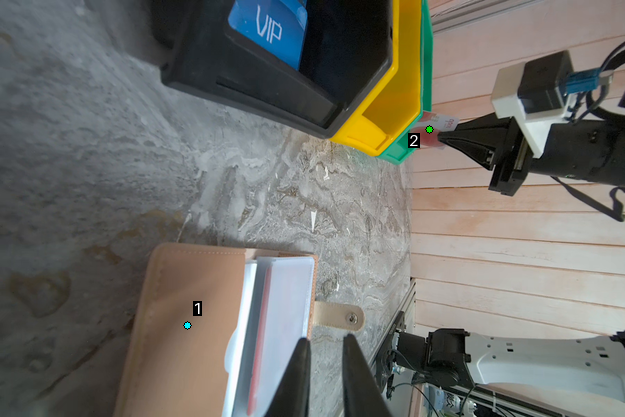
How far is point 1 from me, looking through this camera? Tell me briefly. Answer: The camera is separated from point 1 by 0.102 m.
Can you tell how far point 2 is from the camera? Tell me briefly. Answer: The distance from the camera to point 2 is 0.323 m.
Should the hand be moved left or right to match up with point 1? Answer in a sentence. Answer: With respect to the fingers, point 1 is located on the left.
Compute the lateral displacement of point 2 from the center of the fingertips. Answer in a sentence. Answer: Measured left/right from the fingertips, point 2 sits 0.147 m to the right.
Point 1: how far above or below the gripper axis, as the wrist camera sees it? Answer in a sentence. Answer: Aligning the fingers with point 1, as seen in the wrist camera, takes a vertical move of 0.002 m up.
